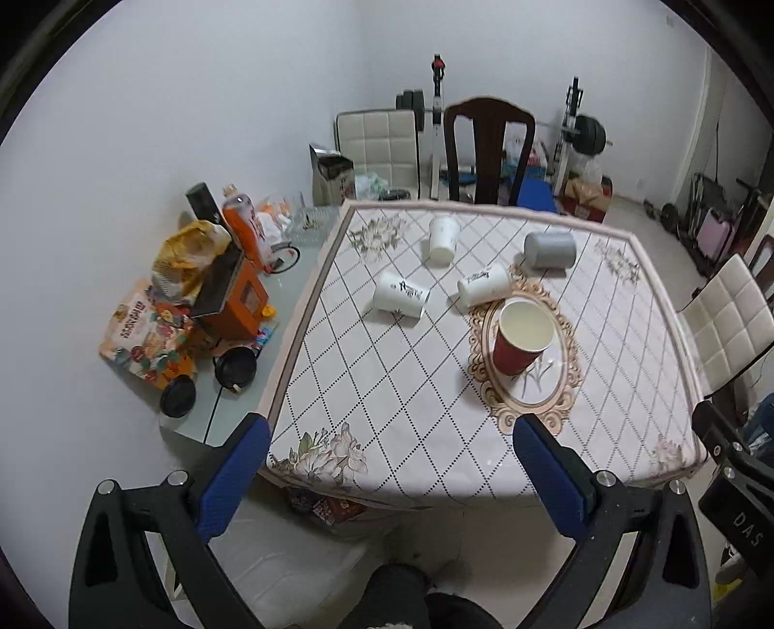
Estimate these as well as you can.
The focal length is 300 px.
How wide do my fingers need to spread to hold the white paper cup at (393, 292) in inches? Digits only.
2.4
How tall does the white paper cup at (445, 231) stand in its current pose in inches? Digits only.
2.5
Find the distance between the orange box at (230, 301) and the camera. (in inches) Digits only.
17.9
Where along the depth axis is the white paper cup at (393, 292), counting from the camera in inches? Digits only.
19.6
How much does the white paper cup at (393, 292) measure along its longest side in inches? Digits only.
3.5
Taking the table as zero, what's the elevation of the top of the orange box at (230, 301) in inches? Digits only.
4.9
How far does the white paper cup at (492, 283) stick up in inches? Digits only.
2.6
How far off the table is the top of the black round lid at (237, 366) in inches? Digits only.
1.0
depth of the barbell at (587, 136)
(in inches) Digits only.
53.0
